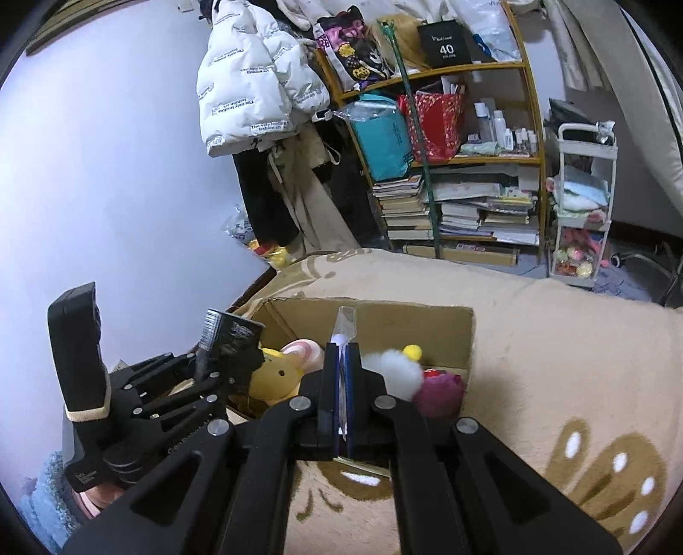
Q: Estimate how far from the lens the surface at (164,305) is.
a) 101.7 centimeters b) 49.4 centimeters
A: a) 101.7 centimeters
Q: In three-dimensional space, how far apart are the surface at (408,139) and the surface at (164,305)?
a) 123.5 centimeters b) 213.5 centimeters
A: a) 123.5 centimeters
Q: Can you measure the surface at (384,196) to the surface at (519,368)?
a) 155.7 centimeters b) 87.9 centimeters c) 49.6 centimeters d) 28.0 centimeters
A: b) 87.9 centimeters
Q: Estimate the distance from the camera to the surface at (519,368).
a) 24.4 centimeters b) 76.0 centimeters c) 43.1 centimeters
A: a) 24.4 centimeters
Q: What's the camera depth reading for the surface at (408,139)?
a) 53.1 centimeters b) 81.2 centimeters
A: b) 81.2 centimeters
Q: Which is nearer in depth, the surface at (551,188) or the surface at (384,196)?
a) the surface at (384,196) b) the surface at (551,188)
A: b) the surface at (551,188)
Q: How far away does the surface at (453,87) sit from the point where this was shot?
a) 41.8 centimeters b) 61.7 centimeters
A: b) 61.7 centimeters
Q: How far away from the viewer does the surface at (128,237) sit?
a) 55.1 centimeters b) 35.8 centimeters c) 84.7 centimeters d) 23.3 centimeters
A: c) 84.7 centimeters
